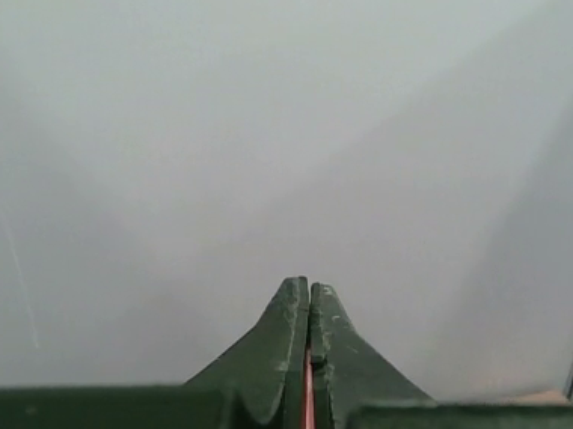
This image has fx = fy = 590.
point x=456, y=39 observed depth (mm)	810
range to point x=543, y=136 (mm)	915
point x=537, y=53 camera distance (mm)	860
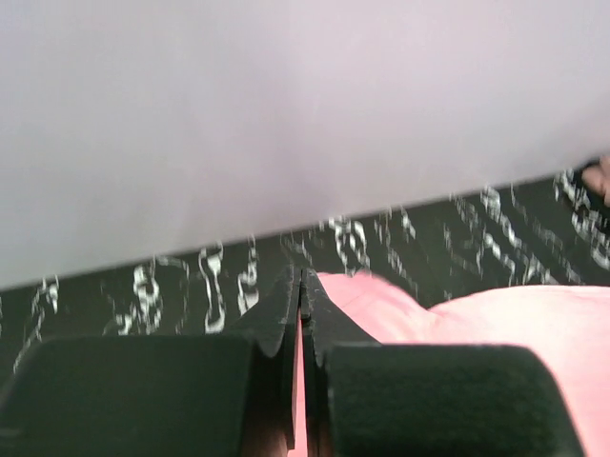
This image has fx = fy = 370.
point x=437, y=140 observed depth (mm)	381
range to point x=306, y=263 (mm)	430
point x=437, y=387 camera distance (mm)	32
